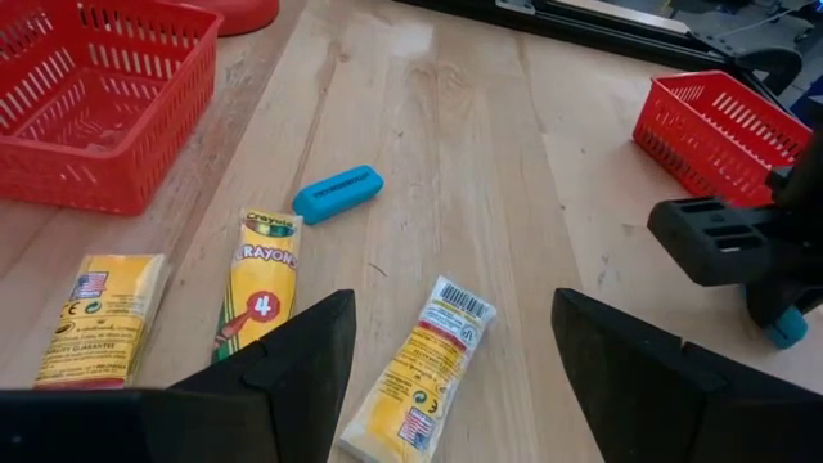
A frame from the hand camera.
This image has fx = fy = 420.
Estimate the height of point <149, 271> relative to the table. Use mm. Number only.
20

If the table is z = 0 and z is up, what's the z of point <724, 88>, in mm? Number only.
46

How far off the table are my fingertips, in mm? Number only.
107

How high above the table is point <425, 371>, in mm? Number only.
20

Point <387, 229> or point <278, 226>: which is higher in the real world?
point <278, 226>

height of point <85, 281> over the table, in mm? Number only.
21

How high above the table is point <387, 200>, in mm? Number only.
0

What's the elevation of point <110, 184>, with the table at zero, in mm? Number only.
30

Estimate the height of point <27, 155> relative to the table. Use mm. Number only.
45

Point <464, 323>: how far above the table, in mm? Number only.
20

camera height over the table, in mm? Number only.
198

